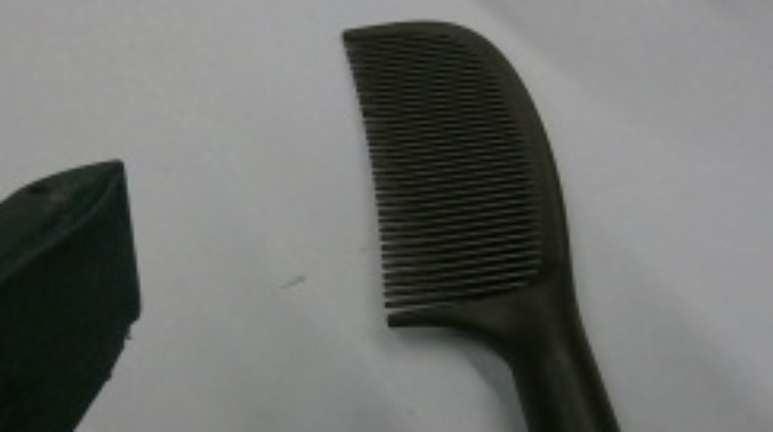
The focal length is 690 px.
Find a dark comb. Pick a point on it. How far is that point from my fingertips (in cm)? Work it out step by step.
Where the fingertips would meet: pixel (460, 185), depth ≈ 11.2 cm
Dark comb: pixel (466, 182), depth ≈ 18.5 cm
Ahead = object depth - fingertip depth = 18.5 - 11.2 = 7.3 cm
Right of the fingertips ≈ 0.7 cm
Down from the fingertips ≈ 0.3 cm
Total distance = sqrt(ahead^2 + right^2 + down^2) = sqrt(7.3^2 + 0.7^2 + 0.3^2) = 7.3 cm
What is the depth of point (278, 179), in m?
0.19
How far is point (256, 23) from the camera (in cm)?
22.8
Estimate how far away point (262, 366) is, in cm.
15.8
